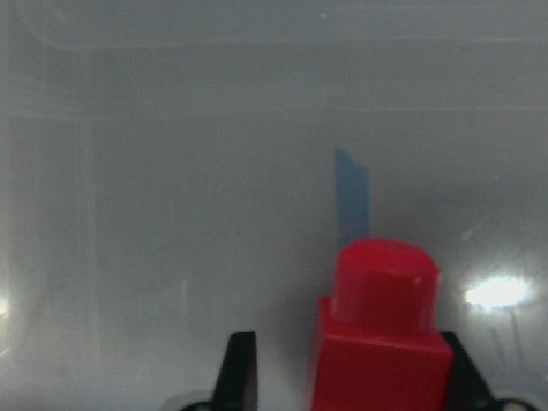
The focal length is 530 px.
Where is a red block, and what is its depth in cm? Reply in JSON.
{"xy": [381, 361], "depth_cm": 12.8}
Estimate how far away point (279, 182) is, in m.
0.160
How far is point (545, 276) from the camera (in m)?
0.163
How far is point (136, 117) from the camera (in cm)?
15.9
